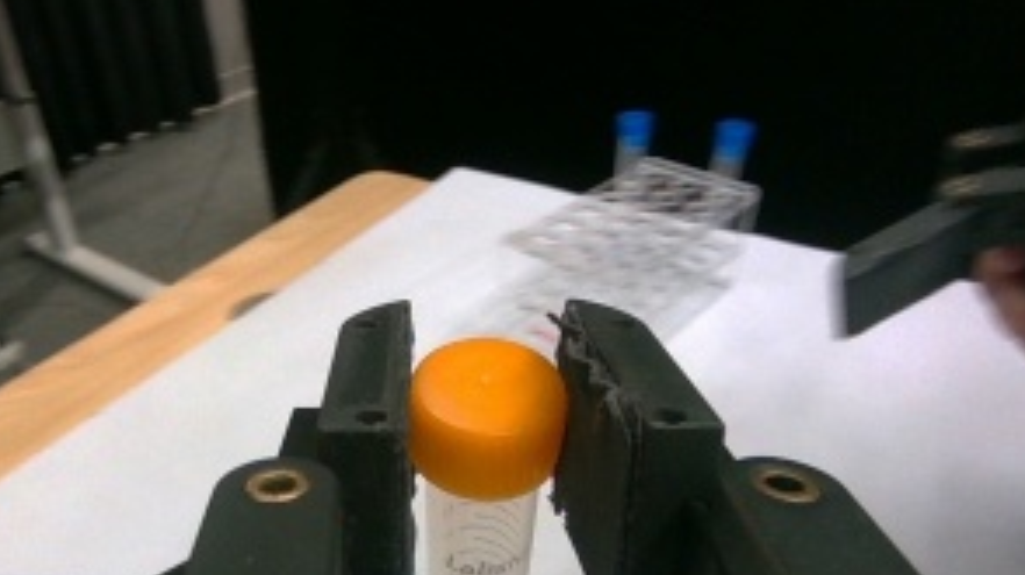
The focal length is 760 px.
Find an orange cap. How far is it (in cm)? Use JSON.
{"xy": [489, 416], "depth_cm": 8.8}
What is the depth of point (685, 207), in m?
0.472
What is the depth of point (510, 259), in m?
0.553
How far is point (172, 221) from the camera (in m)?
2.009
